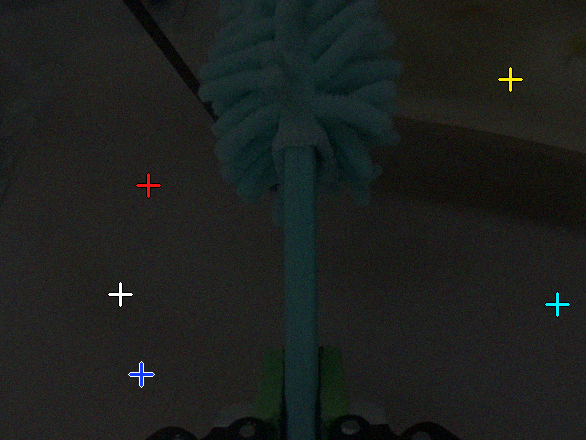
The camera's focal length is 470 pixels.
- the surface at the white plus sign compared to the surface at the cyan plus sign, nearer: The surface at the cyan plus sign
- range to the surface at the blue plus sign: 44.5 cm
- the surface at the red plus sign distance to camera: 52.3 cm
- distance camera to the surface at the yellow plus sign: 27.8 cm
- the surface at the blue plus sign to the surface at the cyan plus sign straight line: 40.9 cm
